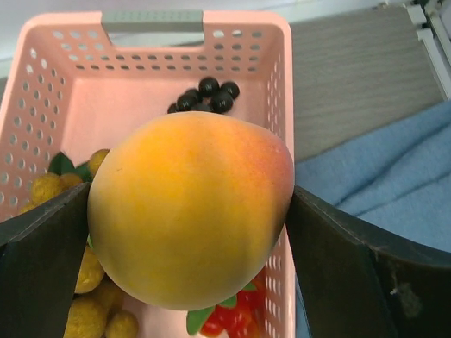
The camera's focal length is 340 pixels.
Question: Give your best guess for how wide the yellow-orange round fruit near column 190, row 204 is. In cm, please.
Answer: ~7.1 cm

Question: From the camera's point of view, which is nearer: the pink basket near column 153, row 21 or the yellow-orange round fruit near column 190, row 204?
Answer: the yellow-orange round fruit

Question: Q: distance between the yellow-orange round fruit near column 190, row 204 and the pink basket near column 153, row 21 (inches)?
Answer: ~7.4 in

